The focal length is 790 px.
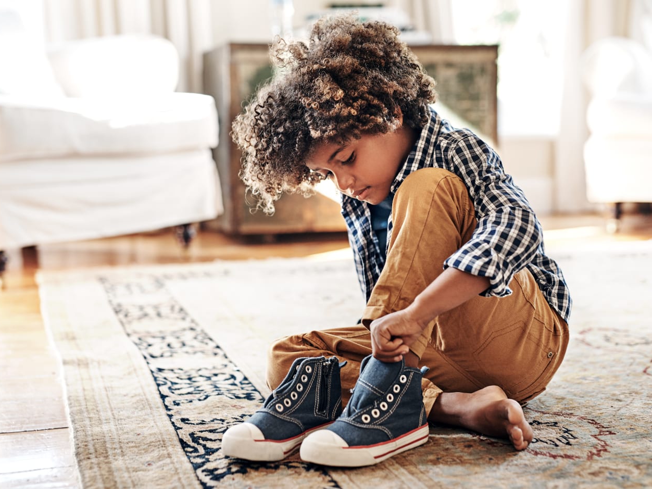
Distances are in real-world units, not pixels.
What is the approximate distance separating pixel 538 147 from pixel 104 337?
2574mm

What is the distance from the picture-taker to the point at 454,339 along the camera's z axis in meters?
1.00

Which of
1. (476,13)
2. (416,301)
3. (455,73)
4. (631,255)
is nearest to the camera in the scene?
(416,301)

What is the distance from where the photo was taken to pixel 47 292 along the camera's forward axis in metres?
1.94

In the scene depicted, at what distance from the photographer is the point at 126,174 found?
7.70 feet

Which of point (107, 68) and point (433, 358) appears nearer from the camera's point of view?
point (433, 358)

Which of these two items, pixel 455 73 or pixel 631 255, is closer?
pixel 631 255

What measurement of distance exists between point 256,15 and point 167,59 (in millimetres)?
810

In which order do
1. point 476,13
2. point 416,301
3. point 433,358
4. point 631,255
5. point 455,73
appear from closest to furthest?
point 416,301 < point 433,358 < point 631,255 < point 455,73 < point 476,13

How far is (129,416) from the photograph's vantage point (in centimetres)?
106

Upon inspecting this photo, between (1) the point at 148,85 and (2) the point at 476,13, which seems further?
(2) the point at 476,13

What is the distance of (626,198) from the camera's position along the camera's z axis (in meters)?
2.84

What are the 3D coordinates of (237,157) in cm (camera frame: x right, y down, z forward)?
(-31, -30, 273)

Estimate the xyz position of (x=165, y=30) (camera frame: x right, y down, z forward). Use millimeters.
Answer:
(-631, -839, 3105)

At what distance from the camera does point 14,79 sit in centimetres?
236

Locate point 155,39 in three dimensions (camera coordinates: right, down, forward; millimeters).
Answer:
(-552, -664, 2564)

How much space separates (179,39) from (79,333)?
1.82 meters

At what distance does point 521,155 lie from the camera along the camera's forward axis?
3.58 meters

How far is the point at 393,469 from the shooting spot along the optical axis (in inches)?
34.3

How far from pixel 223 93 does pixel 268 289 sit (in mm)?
1018

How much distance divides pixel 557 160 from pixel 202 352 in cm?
255

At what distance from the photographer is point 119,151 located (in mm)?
2295

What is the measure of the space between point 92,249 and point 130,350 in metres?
1.44
